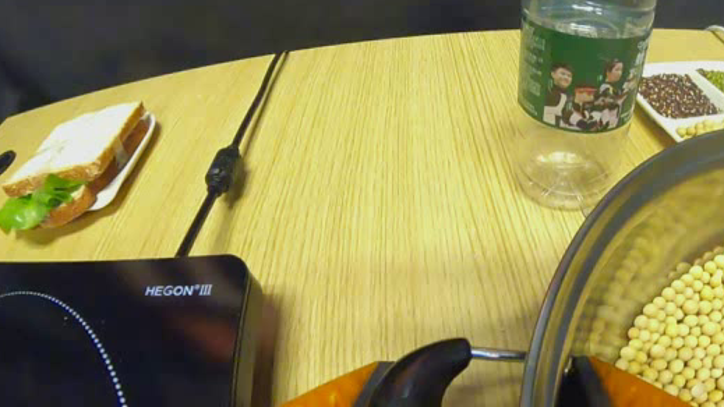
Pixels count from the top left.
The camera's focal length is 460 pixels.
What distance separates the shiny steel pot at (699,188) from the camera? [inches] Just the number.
5.5
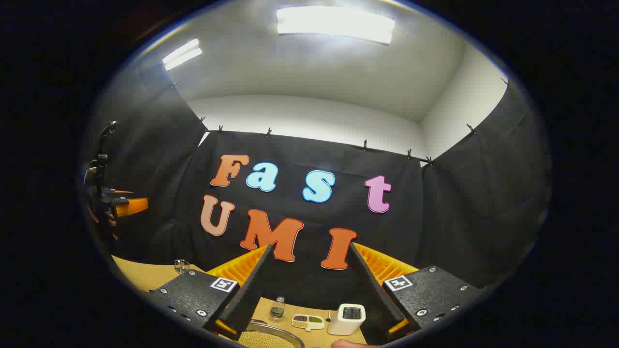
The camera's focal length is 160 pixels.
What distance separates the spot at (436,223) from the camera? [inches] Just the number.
22.9
